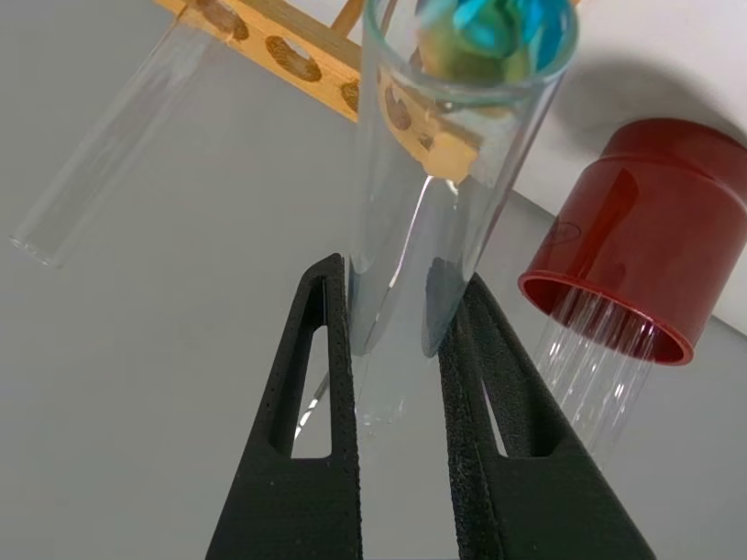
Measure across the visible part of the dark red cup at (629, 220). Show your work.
Physical span ≈ 7.4 cm
Opposite edges: (571, 193), (731, 268)
Apparent span = √((731 − 571)² + (268 − 193)²) = 177 px
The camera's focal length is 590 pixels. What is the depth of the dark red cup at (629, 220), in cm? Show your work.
Distance = focal length × physical span ÷ apparent span = 590 × 7.4 ÷ 177 = 24.7 cm
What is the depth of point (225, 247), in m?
0.41
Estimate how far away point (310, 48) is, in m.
0.19
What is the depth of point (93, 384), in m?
0.39
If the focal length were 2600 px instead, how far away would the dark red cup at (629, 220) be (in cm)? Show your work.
Distance = focal length × physical span ÷ apparent span = 2600 × 7.4 ÷ 177 = 108.7 cm
